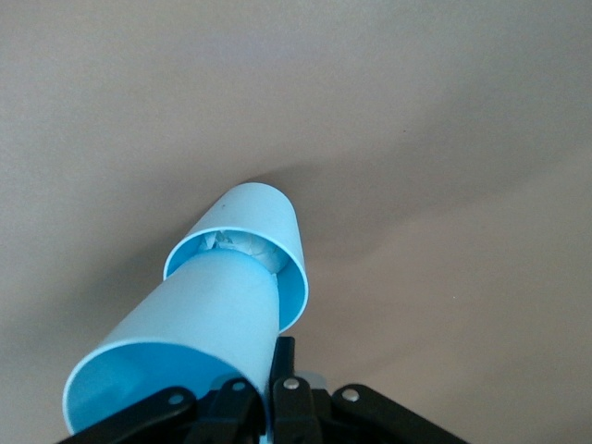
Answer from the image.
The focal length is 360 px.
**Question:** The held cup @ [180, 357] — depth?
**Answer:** 17.7 cm

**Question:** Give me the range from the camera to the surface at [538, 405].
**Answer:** 36.7 cm

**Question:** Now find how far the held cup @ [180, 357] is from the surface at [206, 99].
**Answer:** 15.5 cm

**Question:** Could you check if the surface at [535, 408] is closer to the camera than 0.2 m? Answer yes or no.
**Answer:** no

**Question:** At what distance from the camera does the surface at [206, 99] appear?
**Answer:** 22.9 cm

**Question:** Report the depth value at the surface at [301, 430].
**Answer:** 8.8 cm

